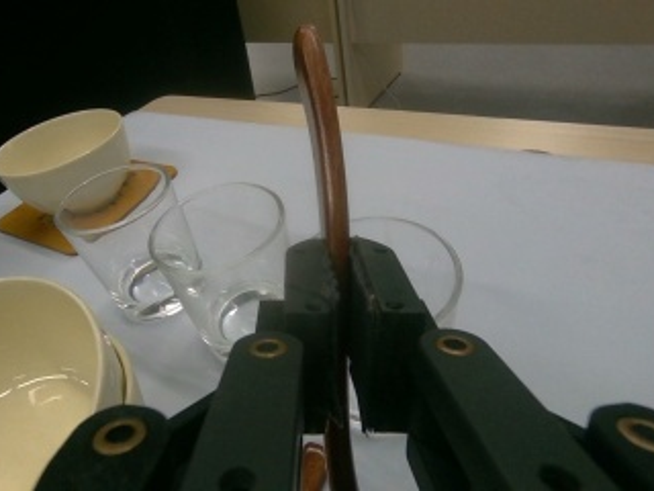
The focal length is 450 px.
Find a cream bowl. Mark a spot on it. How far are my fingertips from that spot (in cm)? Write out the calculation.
Where the fingertips would meet: pixel (331, 272), depth: about 11.2 cm
Cream bowl: pixel (66, 148), depth: about 45.7 cm
Ahead = object depth - fingertip depth = 45.7 - 11.2 = 34.5 cm
Right of the fingertips: about -24.6 cm
Down from the fingertips: about -10.8 cm
Total distance = sqrt(ahead^2 + right^2 + down^2) = sqrt(34.5^2 + (-24.6)^2 + (-10.8)^2) = 43.7 cm
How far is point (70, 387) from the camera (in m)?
0.213
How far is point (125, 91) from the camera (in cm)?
122.5
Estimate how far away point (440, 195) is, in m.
0.355
